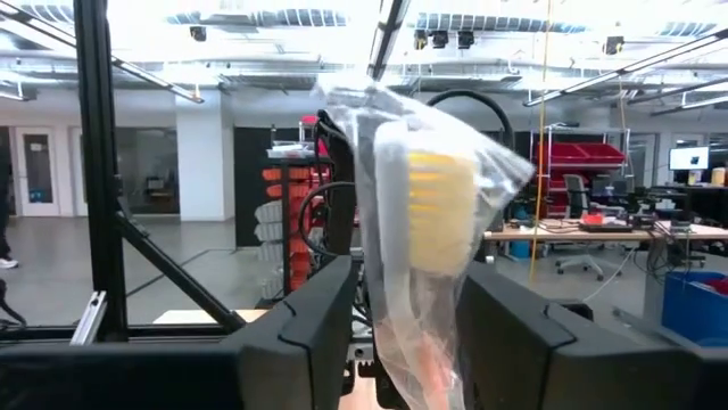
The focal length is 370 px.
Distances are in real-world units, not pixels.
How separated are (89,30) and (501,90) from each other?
17.007ft

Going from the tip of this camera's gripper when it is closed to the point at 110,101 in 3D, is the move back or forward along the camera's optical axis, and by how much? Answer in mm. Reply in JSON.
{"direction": "forward", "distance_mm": 466}

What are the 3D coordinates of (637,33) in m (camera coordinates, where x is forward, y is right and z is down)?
(4.007, 2.998, -1.906)

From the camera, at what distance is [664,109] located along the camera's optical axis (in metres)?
4.70

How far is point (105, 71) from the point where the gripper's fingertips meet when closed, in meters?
0.66

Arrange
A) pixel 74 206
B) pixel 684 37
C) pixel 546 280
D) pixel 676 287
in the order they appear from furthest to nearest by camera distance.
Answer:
pixel 74 206 → pixel 684 37 → pixel 546 280 → pixel 676 287

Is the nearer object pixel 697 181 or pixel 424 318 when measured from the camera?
pixel 424 318

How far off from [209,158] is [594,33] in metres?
5.22

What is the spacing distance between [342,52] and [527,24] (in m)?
2.15

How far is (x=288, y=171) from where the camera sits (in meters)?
2.62

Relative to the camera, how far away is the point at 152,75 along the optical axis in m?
4.93

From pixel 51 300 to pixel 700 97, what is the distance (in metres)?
7.49

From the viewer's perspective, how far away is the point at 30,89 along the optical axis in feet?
16.20

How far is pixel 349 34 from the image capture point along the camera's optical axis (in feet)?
13.96

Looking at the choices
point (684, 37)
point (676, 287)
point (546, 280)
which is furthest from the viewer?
point (684, 37)

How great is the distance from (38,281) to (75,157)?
7.750 feet

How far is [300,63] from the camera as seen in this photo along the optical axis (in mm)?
4875

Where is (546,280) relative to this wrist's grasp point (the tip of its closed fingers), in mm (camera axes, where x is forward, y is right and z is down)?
(3493, 1771, 713)

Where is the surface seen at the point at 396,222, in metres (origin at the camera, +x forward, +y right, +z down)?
(0.102, 0.008, 0.004)

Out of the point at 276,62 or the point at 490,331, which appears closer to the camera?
the point at 490,331

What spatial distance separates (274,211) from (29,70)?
463.8 cm

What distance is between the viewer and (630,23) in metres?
3.81

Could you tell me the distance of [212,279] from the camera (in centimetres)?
342.9

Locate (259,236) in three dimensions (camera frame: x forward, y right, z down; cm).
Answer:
(273.5, -79.0, 22.2)

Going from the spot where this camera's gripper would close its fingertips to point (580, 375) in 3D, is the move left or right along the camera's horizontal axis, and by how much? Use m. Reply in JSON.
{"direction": "right", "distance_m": 0.020}

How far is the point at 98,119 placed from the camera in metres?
0.56

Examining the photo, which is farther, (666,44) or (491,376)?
(666,44)
